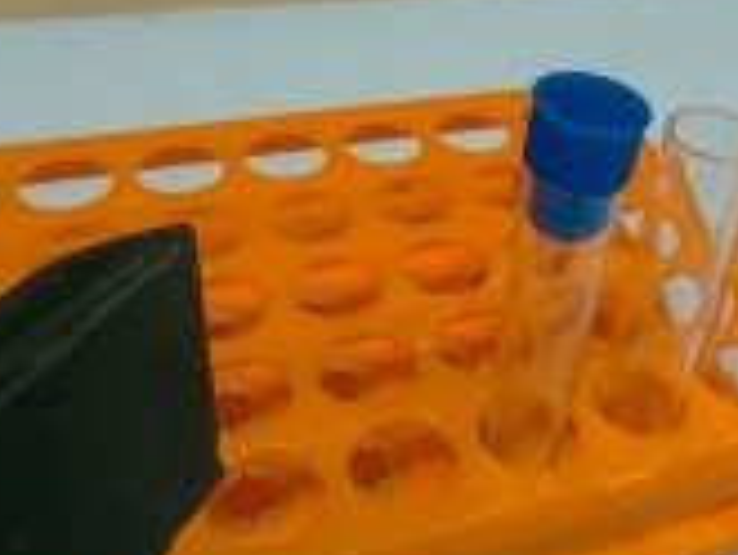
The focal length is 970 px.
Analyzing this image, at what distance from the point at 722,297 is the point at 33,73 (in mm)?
253

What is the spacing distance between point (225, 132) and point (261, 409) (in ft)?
0.256

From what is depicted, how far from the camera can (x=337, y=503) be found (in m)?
0.160

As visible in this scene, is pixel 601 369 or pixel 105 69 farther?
pixel 105 69

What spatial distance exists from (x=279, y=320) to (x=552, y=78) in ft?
0.266

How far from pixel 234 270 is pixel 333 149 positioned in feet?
0.143

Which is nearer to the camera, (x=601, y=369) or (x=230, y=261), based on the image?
(x=601, y=369)

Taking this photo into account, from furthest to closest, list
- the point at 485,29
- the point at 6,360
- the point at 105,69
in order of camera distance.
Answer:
the point at 485,29 > the point at 105,69 > the point at 6,360

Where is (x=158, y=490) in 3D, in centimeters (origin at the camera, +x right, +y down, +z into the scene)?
(-1.6, 1.7, 8.5)

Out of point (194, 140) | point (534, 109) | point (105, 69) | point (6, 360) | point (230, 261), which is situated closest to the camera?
point (6, 360)

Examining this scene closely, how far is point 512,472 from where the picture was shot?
0.536ft

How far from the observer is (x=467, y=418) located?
0.172 m

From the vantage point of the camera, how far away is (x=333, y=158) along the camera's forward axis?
22.7 centimetres

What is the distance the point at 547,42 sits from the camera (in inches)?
14.51

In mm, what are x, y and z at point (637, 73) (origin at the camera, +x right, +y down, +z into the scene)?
(101, -77, 354)

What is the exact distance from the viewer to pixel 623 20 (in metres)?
0.384

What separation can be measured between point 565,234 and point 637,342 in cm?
4.0

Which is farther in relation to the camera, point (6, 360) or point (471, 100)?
point (471, 100)

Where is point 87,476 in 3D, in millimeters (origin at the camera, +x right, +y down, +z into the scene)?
(-19, 14, 76)

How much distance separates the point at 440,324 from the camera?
0.622ft

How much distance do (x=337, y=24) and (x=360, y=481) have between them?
23.9 centimetres

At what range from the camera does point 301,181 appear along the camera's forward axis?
0.220 meters

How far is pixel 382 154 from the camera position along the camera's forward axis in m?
0.237
